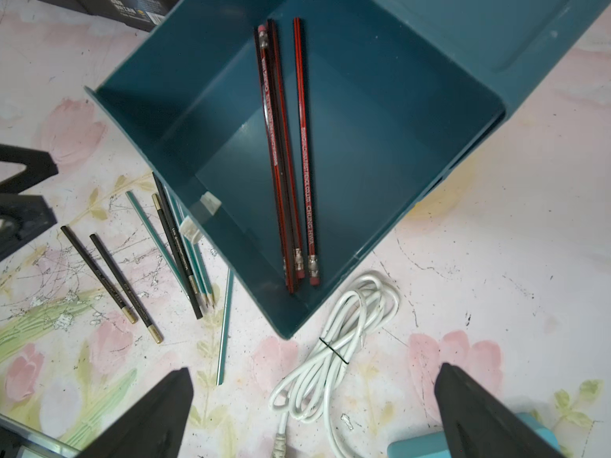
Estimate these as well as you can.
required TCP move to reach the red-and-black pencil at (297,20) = Left 0.5 in, up 5.2 in, forward 7.5 in.
